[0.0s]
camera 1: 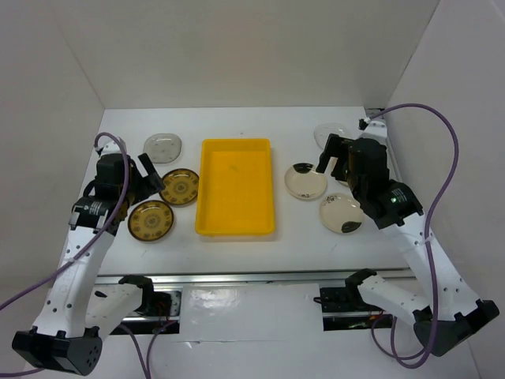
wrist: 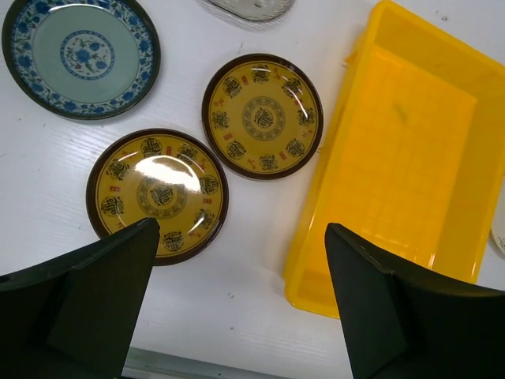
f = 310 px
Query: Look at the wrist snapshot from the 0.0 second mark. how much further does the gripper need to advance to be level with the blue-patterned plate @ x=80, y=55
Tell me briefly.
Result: 9.4 inches forward.
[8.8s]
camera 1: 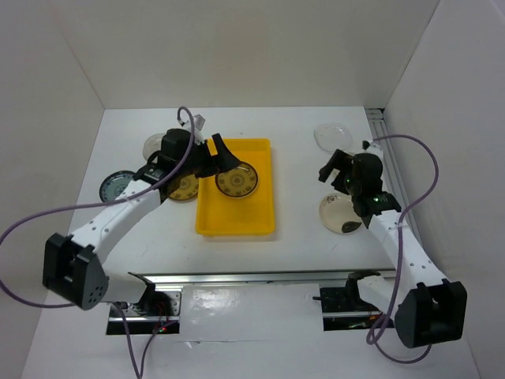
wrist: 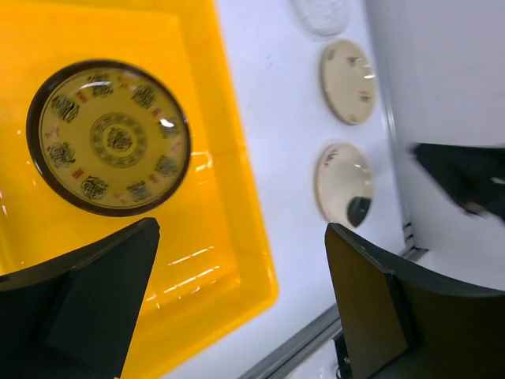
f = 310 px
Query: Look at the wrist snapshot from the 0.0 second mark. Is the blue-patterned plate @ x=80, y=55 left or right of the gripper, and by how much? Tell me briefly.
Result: 7.1 inches left, more or less.
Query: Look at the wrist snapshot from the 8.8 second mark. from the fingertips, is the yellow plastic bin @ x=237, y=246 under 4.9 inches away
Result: nope
